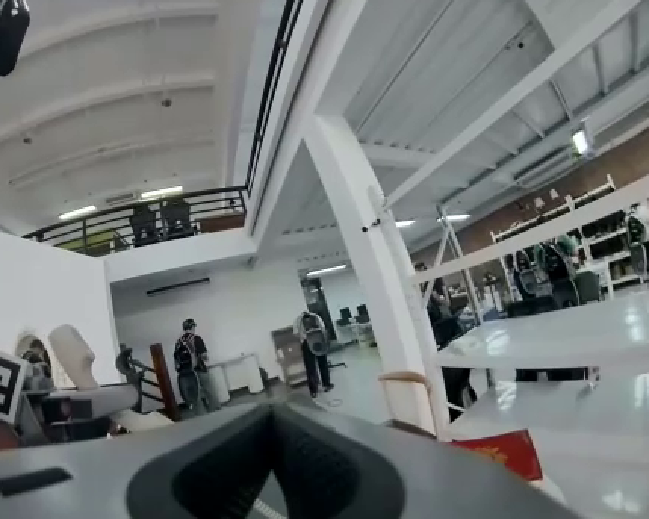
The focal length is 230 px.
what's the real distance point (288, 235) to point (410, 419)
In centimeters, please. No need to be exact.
Somewhere around 341 cm.
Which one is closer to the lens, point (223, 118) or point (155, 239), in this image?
Should be point (155, 239).
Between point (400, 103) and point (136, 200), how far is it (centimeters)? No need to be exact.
Somewhere around 660 cm.
